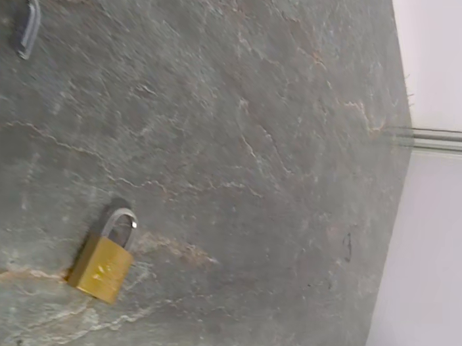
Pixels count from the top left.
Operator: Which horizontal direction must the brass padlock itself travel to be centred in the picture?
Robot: right
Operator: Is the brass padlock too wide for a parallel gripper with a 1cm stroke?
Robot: Yes
